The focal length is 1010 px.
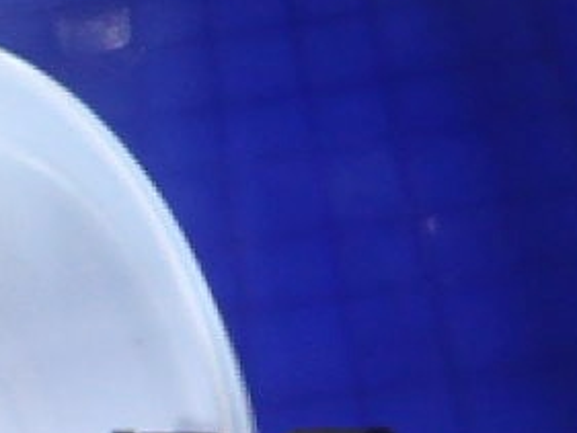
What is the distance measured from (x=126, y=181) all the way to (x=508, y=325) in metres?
0.211

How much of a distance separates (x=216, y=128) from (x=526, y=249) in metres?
0.119

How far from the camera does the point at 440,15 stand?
38.7cm

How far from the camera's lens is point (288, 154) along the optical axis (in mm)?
365

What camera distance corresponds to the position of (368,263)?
1.109ft

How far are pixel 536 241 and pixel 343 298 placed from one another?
65mm

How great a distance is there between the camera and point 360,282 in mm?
335

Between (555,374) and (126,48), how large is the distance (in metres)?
0.203

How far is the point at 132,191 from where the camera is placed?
0.440 ft

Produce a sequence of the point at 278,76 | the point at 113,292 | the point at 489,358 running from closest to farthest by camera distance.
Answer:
the point at 113,292
the point at 489,358
the point at 278,76

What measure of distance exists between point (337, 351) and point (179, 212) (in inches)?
3.08

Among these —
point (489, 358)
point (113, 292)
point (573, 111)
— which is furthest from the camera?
point (573, 111)

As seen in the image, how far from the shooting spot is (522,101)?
1.190ft

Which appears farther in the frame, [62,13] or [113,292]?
[62,13]

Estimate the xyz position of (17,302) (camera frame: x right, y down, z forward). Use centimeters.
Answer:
(-4.0, 1.3, 14.7)

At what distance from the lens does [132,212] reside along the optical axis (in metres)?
0.136

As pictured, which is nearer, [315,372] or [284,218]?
[315,372]

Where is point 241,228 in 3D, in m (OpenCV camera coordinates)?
(-0.016, 0.004, 0.351)

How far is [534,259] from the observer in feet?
1.087

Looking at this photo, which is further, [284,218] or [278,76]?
[278,76]

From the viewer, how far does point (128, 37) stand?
0.397m

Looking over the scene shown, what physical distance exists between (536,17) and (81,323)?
0.272 metres

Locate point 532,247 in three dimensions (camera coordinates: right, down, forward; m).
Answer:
(0.079, 0.010, 0.334)
